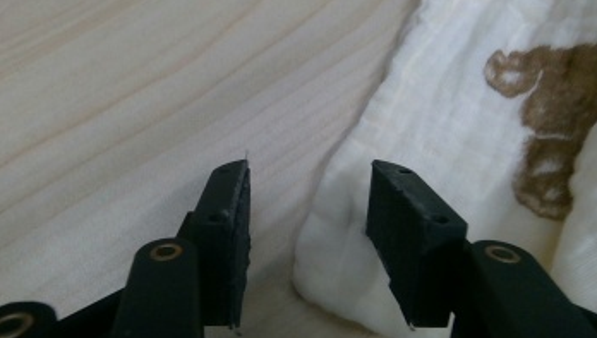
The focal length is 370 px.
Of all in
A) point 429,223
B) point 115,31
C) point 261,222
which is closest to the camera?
point 429,223

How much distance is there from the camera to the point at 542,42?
5.69 inches

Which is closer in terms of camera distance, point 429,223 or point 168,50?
point 429,223

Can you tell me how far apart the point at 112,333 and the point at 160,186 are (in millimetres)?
71

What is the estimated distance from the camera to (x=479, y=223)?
11.9cm

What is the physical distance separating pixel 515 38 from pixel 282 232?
4.52 inches

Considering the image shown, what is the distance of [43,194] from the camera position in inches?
4.45

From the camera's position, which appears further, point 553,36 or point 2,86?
point 553,36

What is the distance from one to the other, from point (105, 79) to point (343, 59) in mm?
86

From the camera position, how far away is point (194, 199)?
0.377 feet

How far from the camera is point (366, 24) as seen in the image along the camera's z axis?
0.468ft

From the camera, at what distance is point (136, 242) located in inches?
4.33

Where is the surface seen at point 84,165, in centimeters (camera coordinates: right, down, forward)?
(-7.0, -0.1, 11.7)

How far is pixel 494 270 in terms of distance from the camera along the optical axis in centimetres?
6.5

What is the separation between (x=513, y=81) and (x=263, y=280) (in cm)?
11.2

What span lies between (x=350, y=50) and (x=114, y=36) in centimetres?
8.8

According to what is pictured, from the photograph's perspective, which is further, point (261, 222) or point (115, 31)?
point (115, 31)

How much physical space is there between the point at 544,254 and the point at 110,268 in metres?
0.13

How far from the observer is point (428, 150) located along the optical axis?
0.13 metres

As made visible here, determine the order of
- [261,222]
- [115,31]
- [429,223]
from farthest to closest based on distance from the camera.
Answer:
[115,31] → [261,222] → [429,223]

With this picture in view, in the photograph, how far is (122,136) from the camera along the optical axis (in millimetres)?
121

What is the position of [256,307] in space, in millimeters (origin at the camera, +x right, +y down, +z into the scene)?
(-12, 40, 106)

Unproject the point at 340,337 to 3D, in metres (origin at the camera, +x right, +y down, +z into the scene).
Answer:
(0.012, 0.047, 0.105)
